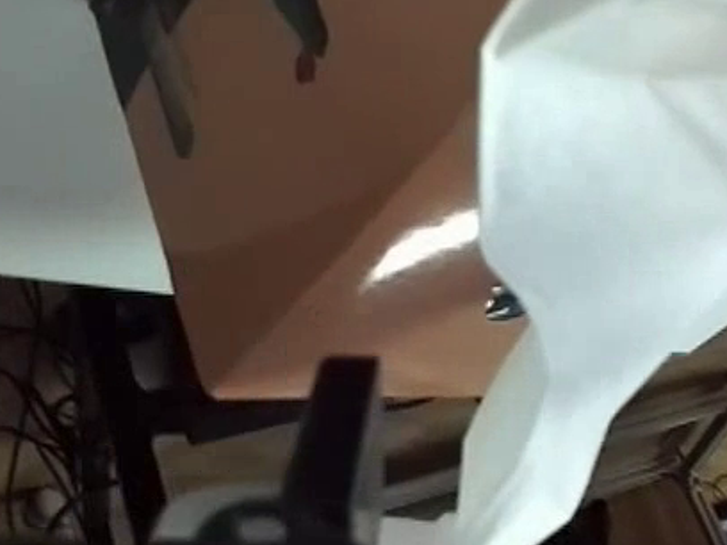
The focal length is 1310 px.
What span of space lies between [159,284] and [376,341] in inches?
8.15

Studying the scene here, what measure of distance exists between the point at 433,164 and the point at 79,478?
1.950 meters

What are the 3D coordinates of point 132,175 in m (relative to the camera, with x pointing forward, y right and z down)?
(0.429, -0.073, -0.031)

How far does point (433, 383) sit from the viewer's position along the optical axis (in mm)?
329

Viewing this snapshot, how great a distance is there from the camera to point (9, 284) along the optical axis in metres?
1.759

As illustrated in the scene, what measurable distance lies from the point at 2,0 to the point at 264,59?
9.0 cm

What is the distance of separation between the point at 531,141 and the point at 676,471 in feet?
11.072

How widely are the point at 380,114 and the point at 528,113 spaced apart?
7.3cm

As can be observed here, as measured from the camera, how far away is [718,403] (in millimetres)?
3054

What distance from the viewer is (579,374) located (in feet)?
0.697

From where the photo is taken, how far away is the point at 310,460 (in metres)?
0.131

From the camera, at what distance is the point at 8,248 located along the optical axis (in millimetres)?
443

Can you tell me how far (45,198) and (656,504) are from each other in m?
3.353

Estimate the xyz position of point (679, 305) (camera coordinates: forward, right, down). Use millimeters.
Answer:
(211, 52, 5)

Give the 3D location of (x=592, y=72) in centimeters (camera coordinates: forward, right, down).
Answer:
(19.7, 3.5, -3.1)

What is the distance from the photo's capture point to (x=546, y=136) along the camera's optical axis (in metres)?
0.195

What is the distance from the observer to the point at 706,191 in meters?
0.208

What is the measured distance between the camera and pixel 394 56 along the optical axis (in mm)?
258
